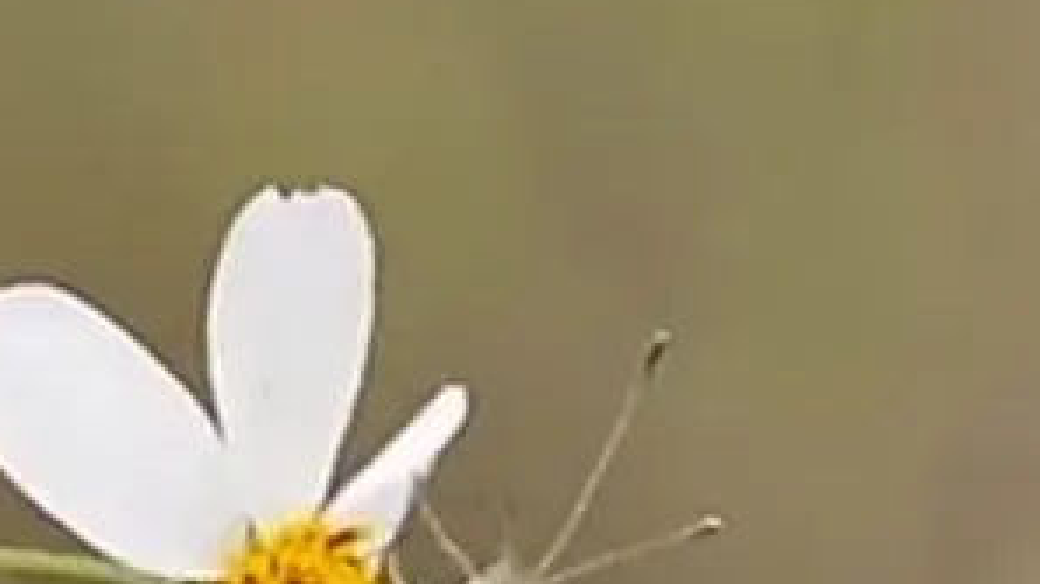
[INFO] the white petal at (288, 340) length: 1.2 cm
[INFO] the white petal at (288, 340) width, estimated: 0.6 cm
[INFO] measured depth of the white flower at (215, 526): 20.6 cm
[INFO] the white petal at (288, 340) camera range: 20.8 cm
